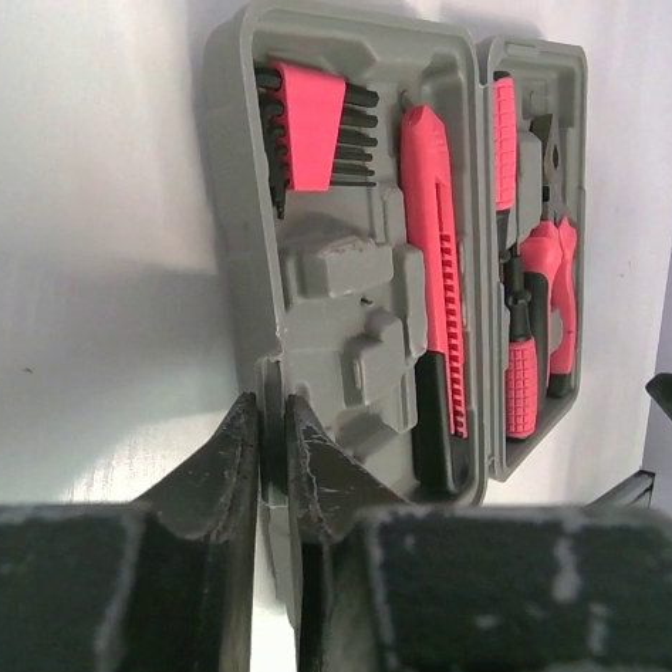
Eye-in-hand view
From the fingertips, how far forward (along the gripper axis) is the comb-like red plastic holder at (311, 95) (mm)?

75 millimeters more.

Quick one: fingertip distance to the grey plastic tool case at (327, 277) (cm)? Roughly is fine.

Roughly 4 centimeters.

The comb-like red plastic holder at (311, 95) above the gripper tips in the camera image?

Yes.

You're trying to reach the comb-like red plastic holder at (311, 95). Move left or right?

Right, that's it.

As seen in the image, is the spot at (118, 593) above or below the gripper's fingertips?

In the image, the spot at (118, 593) is below the gripper's fingertips.

